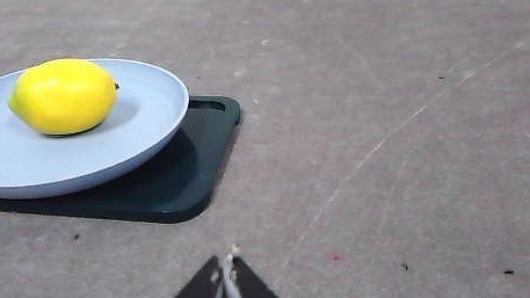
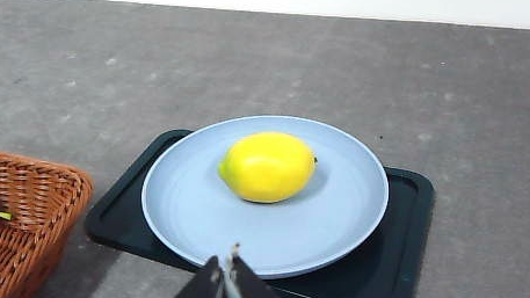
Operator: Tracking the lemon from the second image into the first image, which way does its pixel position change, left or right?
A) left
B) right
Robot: A
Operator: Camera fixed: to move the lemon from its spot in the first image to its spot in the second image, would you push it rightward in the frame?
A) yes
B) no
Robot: A
